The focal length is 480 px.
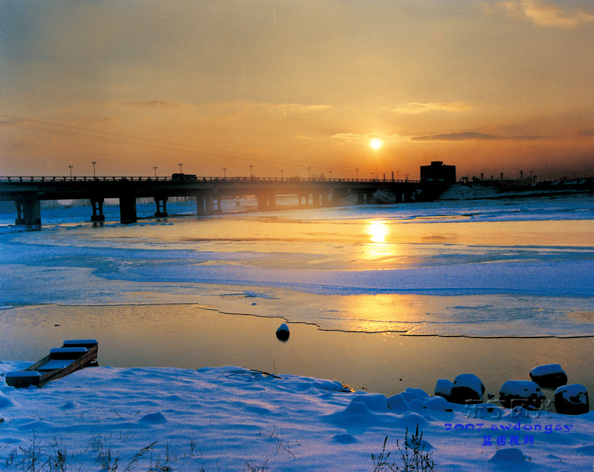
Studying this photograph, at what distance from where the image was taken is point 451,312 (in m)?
14.3

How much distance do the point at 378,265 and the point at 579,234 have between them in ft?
70.4

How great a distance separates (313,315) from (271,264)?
10.7 metres

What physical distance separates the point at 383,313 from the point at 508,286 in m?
5.95

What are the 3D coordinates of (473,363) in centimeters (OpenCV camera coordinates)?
(374, 272, 1020)

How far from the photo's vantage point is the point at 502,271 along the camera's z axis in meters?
20.3

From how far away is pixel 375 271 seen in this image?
21672 mm

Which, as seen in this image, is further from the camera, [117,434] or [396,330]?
[396,330]

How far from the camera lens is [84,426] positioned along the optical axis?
685 cm

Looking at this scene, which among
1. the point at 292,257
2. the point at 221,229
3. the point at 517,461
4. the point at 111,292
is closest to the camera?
the point at 517,461

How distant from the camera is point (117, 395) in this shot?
27.6 ft

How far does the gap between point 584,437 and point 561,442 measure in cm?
40

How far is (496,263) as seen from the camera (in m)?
22.5

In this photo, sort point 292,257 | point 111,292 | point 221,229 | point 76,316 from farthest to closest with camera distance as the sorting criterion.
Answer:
point 221,229 > point 292,257 > point 111,292 > point 76,316

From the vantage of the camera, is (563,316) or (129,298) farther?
(129,298)

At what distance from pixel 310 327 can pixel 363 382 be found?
4012 mm

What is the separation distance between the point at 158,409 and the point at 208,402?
80cm

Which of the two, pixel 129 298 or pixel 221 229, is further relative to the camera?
pixel 221 229

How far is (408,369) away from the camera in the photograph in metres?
10.0

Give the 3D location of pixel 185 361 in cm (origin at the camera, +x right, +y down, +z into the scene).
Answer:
(-255, 288, 1101)

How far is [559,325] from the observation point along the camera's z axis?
41.0ft

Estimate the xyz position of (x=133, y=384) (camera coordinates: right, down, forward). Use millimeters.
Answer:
(-3075, 2787, 9031)

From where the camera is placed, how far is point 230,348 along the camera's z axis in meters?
11.9
